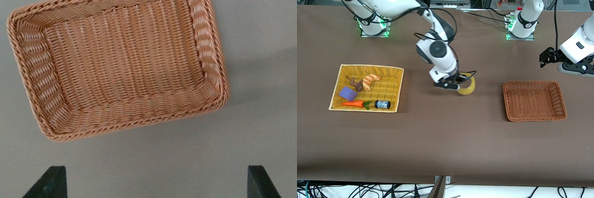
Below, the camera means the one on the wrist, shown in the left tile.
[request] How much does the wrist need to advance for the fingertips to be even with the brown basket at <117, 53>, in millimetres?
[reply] Roughly 419 mm.
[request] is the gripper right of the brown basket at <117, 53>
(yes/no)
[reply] Yes.
